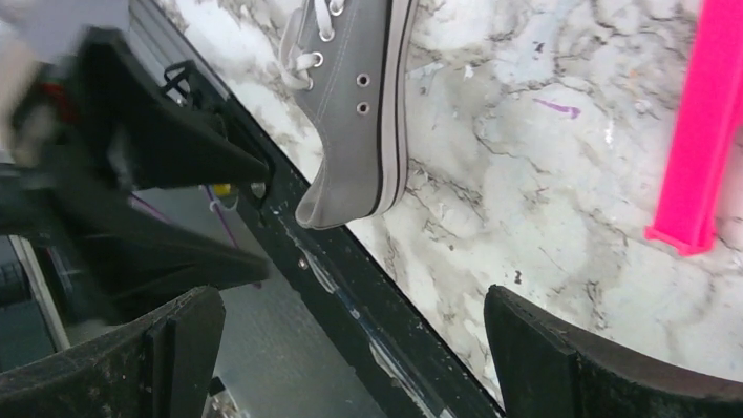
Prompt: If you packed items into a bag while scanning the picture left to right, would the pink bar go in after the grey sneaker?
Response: yes

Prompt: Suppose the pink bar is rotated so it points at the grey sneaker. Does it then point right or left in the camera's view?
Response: left

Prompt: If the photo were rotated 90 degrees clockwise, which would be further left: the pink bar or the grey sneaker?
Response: the pink bar

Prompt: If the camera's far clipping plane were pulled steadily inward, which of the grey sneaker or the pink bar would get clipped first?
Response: the grey sneaker

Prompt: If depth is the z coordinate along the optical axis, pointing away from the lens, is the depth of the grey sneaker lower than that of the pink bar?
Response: no

